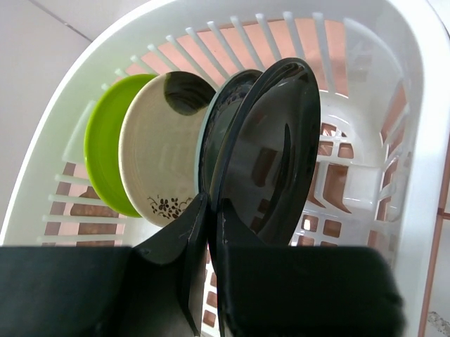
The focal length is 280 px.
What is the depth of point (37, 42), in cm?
44.4
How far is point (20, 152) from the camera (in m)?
0.443
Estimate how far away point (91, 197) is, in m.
0.325
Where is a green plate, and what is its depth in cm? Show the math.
Position in the image: (105, 122)
Endpoints: (109, 207), (123, 80)
Apparent span = sqrt((123 - 109)^2 + (207 - 80)^2) = 128 px
Real span: about 11.9 cm
Depth = focal length * real span / apparent span = 280 * 11.9 / 128 = 26.0 cm
